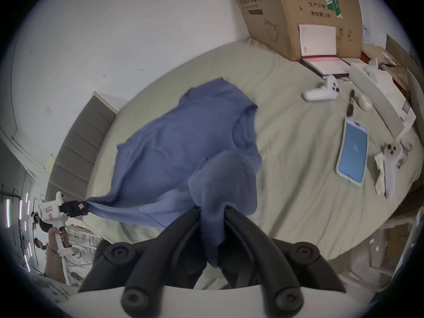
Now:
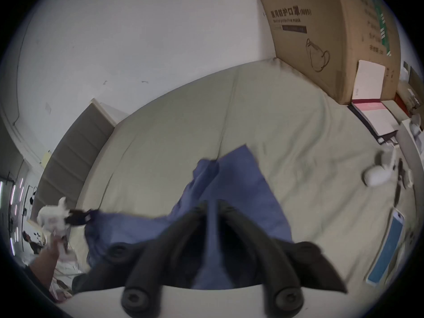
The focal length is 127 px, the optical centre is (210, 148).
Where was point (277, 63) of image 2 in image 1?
[249, 41]
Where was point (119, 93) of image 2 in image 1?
[118, 83]
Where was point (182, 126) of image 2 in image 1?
[176, 93]
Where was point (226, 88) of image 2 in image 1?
[207, 64]
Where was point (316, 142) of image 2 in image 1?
[263, 82]
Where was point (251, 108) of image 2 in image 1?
[222, 73]
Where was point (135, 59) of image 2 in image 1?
[131, 52]
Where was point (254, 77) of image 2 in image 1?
[228, 54]
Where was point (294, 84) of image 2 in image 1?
[257, 54]
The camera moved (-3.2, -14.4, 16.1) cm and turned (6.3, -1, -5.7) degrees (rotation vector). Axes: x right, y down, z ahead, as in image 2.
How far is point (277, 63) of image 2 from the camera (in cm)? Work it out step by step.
Match in image 1: (249, 41)
Lens distortion: too large to triangulate
Depth ≈ 54.0 cm
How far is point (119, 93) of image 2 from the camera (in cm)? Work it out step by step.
Match in image 1: (118, 83)
Lens distortion: too large to triangulate
Depth ≈ 82.9 cm
